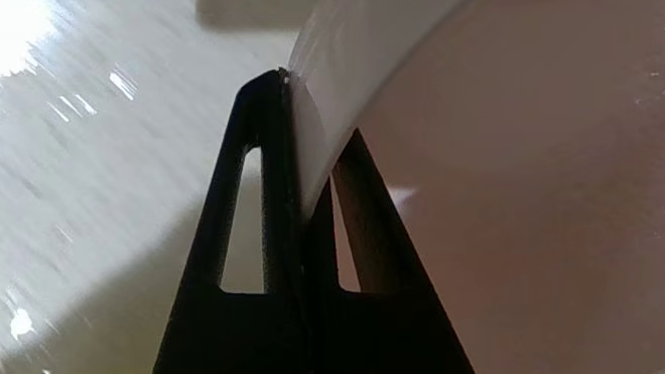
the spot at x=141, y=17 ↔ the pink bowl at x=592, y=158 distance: 5 in
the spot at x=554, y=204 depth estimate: 7 in
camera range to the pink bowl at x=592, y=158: 7 in
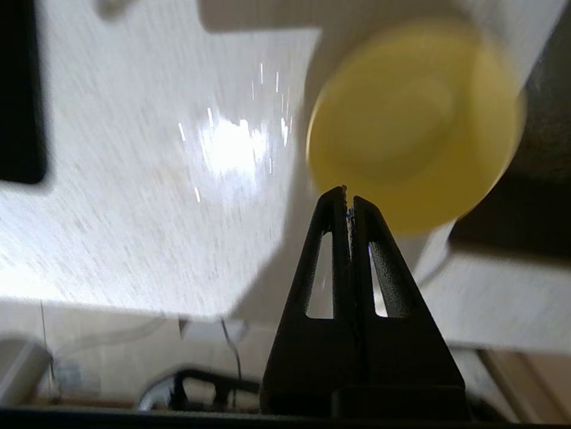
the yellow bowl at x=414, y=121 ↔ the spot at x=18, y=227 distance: 11 in
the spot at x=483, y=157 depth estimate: 9 in
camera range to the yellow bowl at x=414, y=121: 10 in
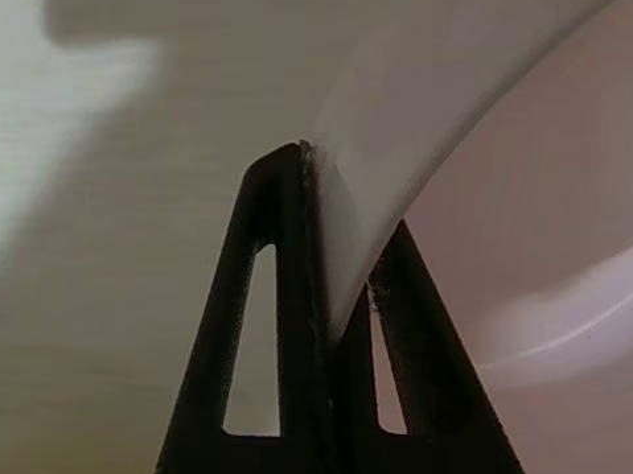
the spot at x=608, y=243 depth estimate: 7 in
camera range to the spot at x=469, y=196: 7 in
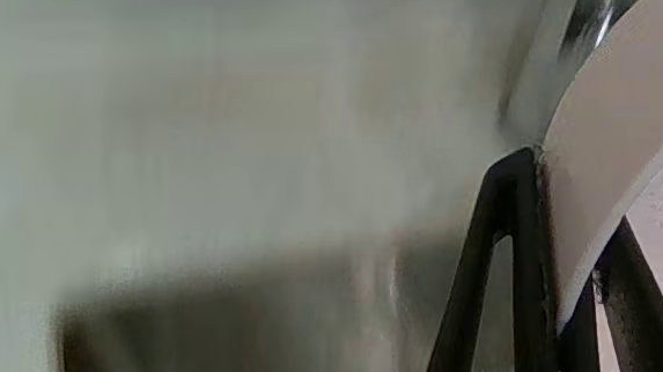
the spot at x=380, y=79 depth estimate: 19 in
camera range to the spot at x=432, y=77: 19 in
